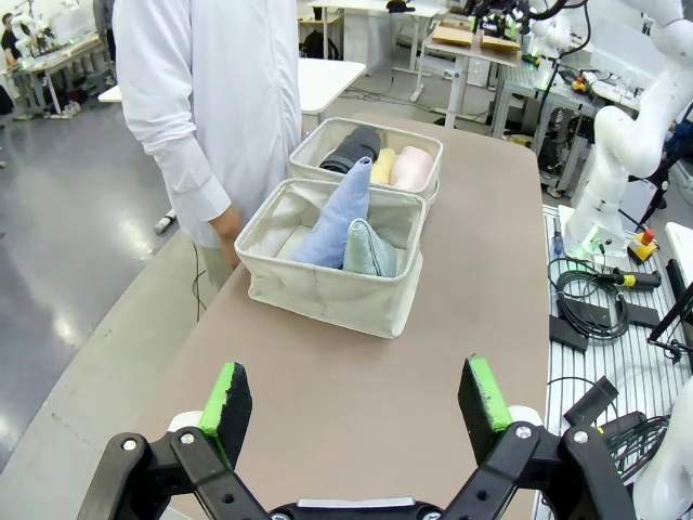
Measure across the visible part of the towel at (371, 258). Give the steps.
Actual size ~ 6.2 cm
Opposite edges: (369, 275), (375, 232)
Size in the image = sqrt((375 - 369)**2 + (275 - 232)**2) = 43 px
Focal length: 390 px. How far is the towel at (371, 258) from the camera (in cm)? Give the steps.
Distance from the camera = focal length * actual size / size in the image = 390 * 6.2 / 43 = 56.2 cm
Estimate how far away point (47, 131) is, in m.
3.310
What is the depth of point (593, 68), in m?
1.871
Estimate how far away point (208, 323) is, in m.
0.643
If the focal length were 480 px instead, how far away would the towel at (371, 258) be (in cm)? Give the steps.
Distance from the camera = focal length * actual size / size in the image = 480 * 6.2 / 43 = 69.2 cm
